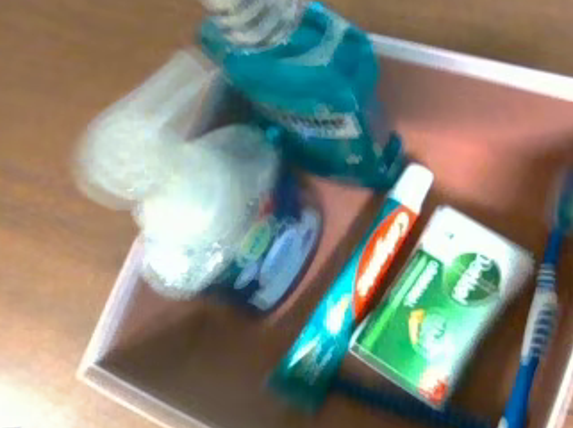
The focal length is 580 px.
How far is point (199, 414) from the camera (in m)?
0.261
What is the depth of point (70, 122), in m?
0.417
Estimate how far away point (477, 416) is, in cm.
29.5
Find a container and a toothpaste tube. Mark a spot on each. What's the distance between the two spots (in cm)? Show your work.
Container: pixel (500, 123), depth ≈ 28.4 cm
Toothpaste tube: pixel (306, 370), depth ≈ 30.3 cm
Difference across the image ≈ 15.7 cm
Depth difference = 30.3 - 28.4 = 1.9 cm
Total distance = sqrt(difference across the image^2 + depth difference^2) = sqrt(15.7^2 + 1.9^2) = 15.8 cm
